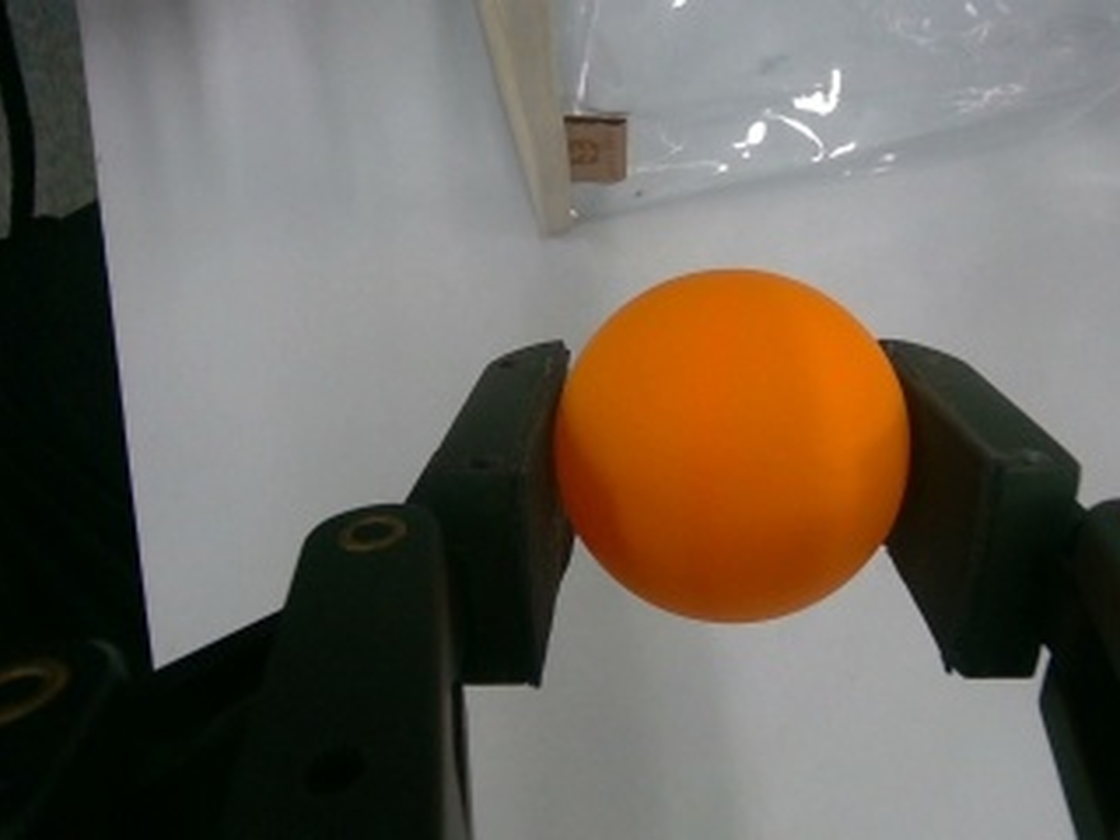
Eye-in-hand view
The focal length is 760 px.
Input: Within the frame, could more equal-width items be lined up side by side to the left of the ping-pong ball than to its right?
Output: Yes.
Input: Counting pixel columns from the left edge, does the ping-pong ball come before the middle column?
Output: No.
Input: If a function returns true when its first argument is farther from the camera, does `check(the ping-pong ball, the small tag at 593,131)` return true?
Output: No.
